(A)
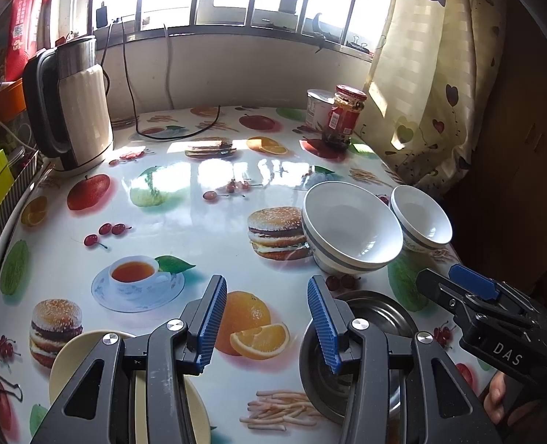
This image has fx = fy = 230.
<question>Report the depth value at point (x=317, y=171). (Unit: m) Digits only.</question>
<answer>0.38</answer>
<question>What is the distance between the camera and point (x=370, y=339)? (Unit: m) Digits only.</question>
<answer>0.07</answer>
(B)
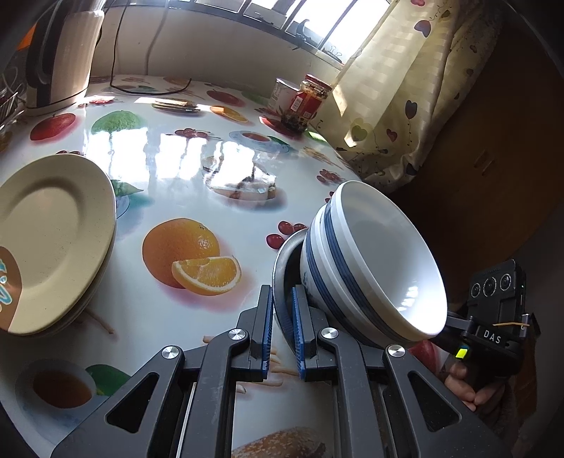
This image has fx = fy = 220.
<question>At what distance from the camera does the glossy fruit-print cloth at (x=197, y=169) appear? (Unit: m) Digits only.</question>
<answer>0.22</answer>
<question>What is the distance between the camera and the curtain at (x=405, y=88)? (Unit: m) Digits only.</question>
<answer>0.49</answer>
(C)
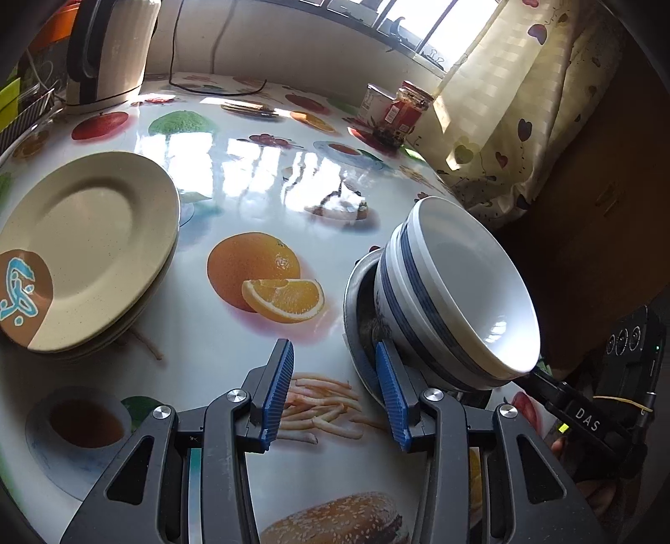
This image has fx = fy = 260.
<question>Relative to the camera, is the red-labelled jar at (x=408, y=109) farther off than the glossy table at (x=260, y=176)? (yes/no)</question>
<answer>yes</answer>
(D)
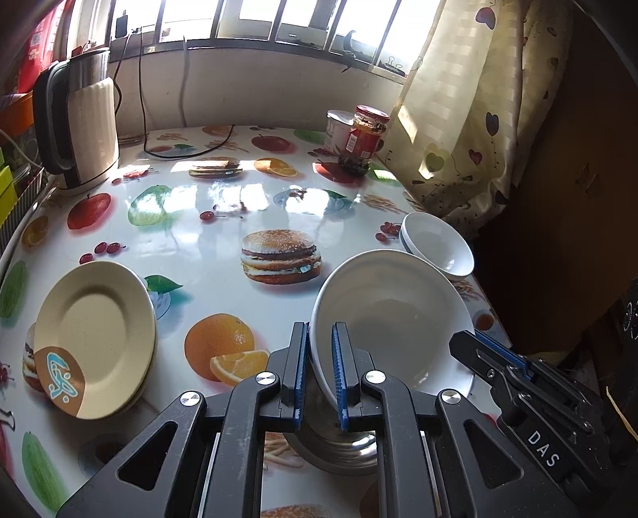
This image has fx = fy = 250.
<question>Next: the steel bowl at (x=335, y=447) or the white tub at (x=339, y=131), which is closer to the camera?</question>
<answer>steel bowl</answer>
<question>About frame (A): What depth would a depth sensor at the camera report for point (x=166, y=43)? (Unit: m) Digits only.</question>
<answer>0.37</answer>
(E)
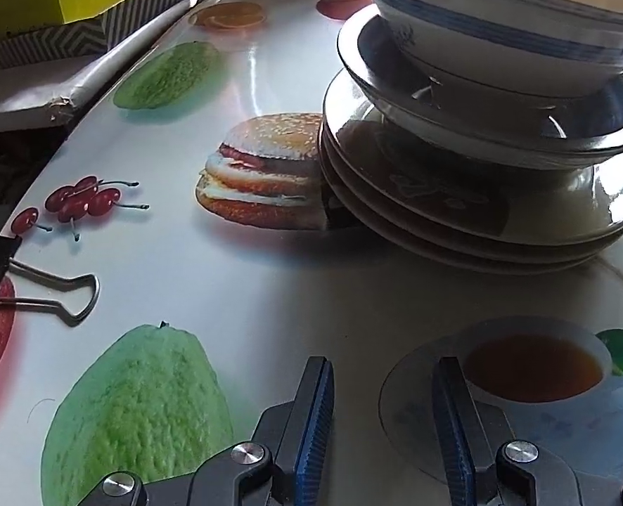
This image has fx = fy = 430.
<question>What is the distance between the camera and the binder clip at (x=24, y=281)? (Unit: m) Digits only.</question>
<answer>0.17</answer>
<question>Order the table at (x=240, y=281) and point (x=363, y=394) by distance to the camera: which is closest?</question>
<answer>point (x=363, y=394)</answer>
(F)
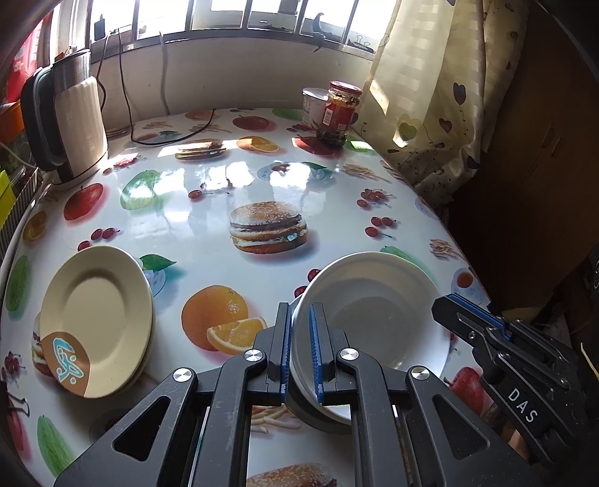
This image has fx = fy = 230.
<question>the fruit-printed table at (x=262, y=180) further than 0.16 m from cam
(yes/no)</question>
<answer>yes</answer>
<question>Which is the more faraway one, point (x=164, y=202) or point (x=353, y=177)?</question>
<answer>point (x=353, y=177)</answer>
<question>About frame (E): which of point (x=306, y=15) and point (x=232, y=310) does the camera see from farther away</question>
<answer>point (x=306, y=15)</answer>
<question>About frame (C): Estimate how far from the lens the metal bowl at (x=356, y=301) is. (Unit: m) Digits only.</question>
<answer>0.13</answer>
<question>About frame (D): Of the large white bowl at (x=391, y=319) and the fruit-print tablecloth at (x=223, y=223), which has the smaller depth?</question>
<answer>large white bowl</answer>
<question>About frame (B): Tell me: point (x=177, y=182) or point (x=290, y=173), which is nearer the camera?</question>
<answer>point (x=177, y=182)</answer>
